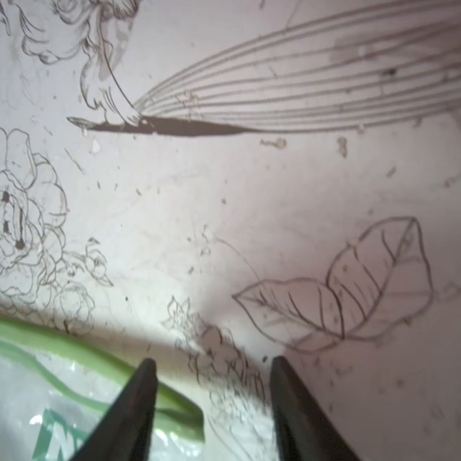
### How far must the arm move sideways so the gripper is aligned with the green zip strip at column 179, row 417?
Left: 1.5 centimetres

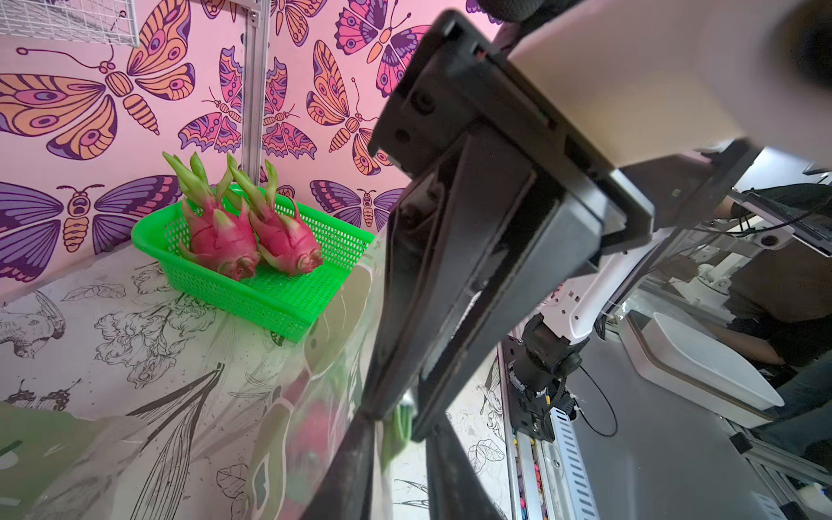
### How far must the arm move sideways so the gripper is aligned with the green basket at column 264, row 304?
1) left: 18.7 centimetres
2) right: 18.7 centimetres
1

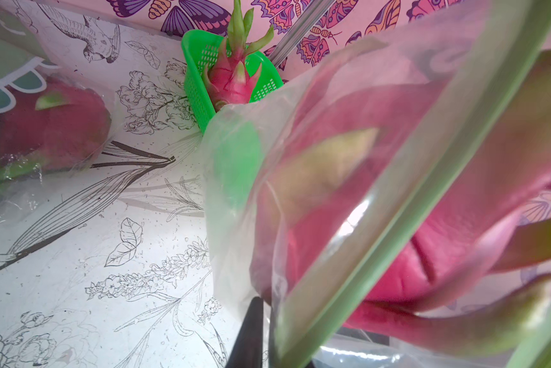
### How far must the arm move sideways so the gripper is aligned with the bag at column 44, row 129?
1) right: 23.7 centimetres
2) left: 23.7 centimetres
2

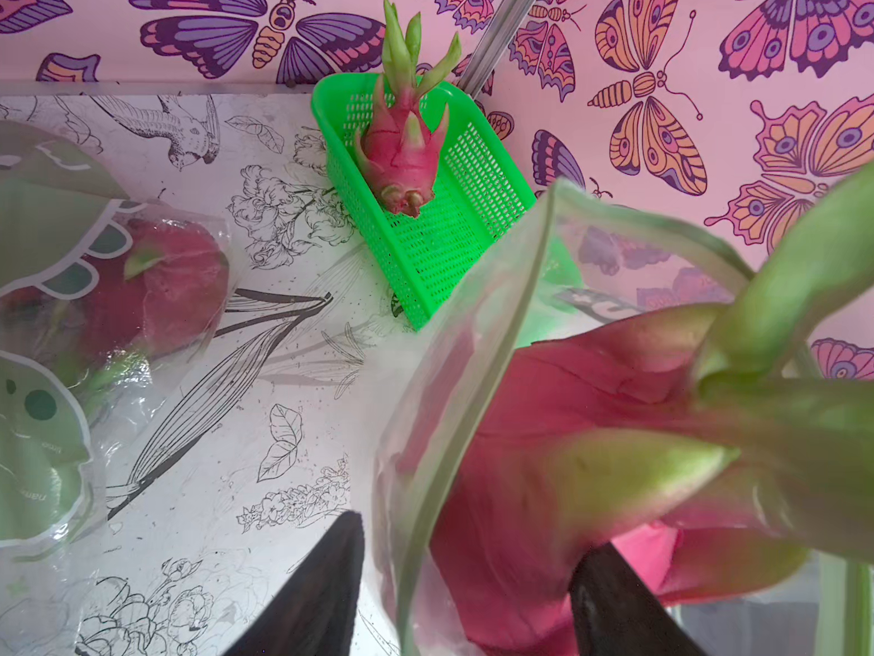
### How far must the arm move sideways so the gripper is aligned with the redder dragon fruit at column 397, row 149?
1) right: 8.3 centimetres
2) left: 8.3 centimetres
2

